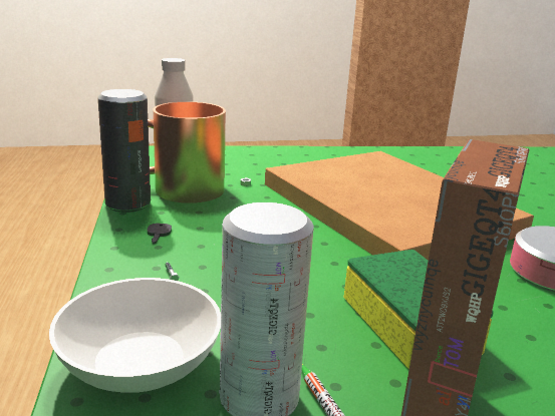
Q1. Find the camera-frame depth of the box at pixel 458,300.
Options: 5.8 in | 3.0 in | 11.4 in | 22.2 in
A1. 11.4 in

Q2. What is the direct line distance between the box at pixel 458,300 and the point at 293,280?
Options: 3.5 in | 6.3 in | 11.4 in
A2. 3.5 in

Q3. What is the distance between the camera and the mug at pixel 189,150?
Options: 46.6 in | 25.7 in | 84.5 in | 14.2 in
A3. 25.7 in

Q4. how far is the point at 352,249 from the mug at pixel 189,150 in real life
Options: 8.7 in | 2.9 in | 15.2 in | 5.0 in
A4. 8.7 in

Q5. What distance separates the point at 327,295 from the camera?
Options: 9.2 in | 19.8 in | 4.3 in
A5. 19.8 in

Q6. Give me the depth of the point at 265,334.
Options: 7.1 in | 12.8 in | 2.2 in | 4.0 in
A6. 12.8 in

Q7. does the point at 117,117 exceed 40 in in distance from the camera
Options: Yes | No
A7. No

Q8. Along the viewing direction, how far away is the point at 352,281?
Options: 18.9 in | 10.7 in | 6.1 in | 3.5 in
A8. 18.9 in

